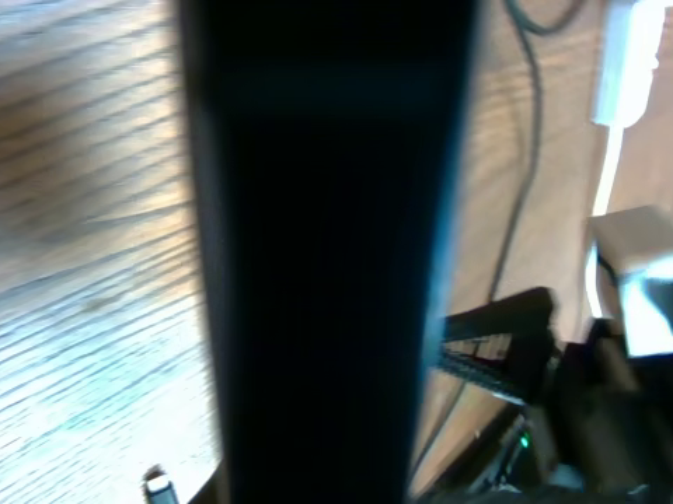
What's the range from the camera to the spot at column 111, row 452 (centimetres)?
I'd estimate 6.4 centimetres.
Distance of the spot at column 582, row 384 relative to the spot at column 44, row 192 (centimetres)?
Somewhere around 23.8 centimetres.
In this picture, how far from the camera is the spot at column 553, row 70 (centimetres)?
Depth: 35.9 centimetres.
